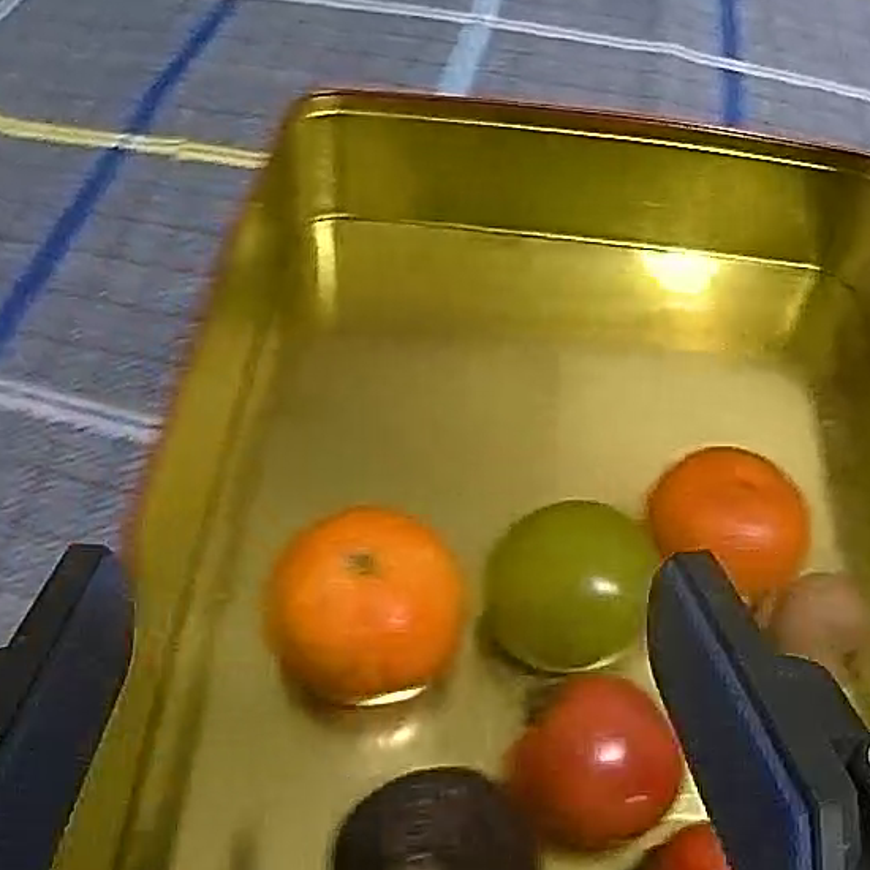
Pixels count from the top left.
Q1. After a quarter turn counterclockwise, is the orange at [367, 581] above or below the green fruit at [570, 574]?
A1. below

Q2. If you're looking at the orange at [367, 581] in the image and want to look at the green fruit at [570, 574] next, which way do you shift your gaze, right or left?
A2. right

